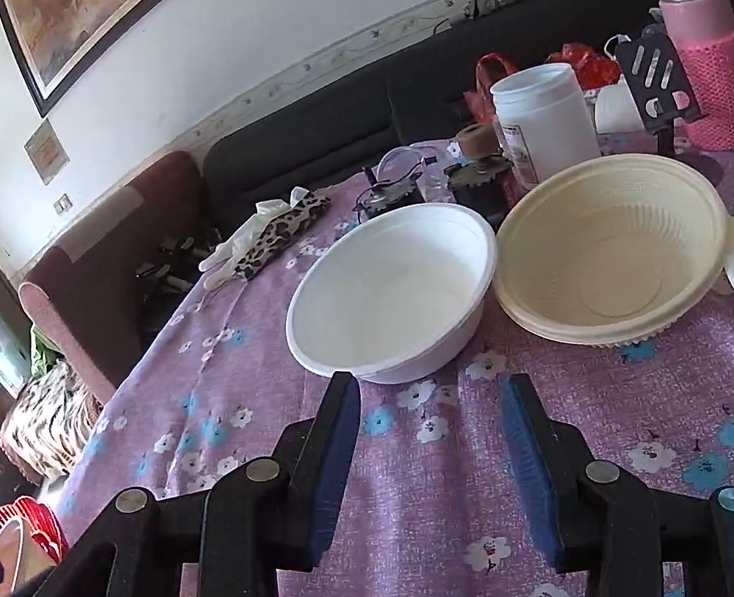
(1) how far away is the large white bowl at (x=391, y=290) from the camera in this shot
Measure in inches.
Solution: 13.6 in
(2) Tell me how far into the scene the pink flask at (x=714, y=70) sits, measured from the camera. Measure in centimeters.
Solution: 25.0 cm
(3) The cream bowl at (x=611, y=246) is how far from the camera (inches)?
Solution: 10.8 in
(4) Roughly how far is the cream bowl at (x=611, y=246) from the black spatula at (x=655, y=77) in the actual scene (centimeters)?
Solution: 15.5 cm
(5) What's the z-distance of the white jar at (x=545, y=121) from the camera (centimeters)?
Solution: 34.3 cm
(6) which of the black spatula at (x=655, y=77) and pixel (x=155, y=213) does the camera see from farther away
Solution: pixel (x=155, y=213)
